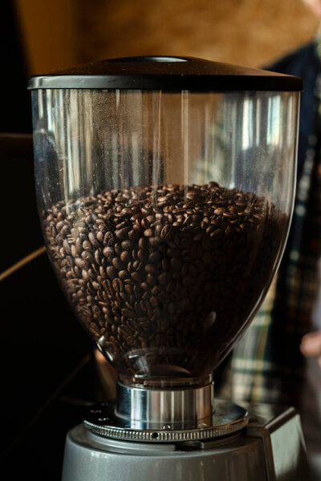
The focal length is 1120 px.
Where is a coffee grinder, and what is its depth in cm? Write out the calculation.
Pixel: (170, 255)
Edges: (154, 56), (186, 479)
Span in pixels = √((186 - 154)² + (479 - 56)²) = 424 px
Physical span ≈ 31.0 cm
Depth = focal length · physical span / span in pixels = 1120 · 31.0 / 424 = 81.9 cm
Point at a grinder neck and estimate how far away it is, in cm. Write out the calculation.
Pixel: (166, 406)
Edges: (116, 405), (213, 406)
Span in pixels = √((213 - 116)² + (406 - 405)²) = 97 px
Physical span ≈ 7.3 cm
Depth = focal length · physical span / span in pixels = 1120 · 7.3 / 97 = 84.3 cm
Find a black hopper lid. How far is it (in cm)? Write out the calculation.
Pixel: (165, 74)
Edges: (33, 77), (300, 79)
Span in pixels = √((300 - 33)² + (79 - 77)²) = 267 px
Physical span ≈ 18.6 cm
Depth = focal length · physical span / span in pixels = 1120 · 18.6 / 267 = 78.0 cm
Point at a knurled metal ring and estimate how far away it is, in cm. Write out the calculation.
Pixel: (130, 430)
Edges: (85, 426), (247, 422)
Span in pixels = √((247 - 85)² + (426 - 422)²) = 162 px
Physical span ≈ 12.1 cm
Depth = focal length · physical span / span in pixels = 1120 · 12.1 / 162 = 83.7 cm
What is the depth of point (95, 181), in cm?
81.2
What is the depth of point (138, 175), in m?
0.802
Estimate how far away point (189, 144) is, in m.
0.808
